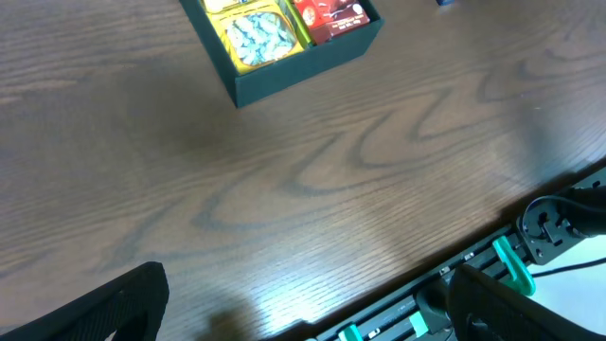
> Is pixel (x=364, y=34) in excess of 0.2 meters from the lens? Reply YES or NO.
YES
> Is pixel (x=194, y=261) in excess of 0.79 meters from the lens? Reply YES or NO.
NO
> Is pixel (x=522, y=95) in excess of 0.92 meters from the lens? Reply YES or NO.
NO
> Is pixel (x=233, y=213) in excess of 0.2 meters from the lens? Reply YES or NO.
YES
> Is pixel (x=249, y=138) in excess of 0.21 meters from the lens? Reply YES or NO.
YES
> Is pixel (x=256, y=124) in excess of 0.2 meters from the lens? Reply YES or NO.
YES
